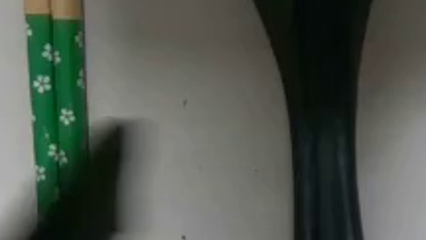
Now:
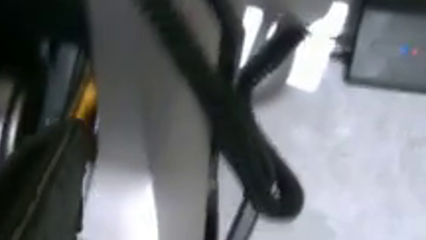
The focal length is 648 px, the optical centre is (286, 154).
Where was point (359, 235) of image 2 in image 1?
out of view
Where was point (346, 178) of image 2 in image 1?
out of view
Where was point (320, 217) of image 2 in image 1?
out of view
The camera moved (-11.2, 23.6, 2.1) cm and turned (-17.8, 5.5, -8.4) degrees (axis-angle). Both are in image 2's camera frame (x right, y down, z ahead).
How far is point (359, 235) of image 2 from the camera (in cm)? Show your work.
Same point in image 1: out of view, so can't triangulate
Depth by eye ≈ 81.8 cm
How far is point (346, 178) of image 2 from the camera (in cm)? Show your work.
Same point in image 1: out of view, so can't triangulate
Depth by eye ≈ 78.1 cm
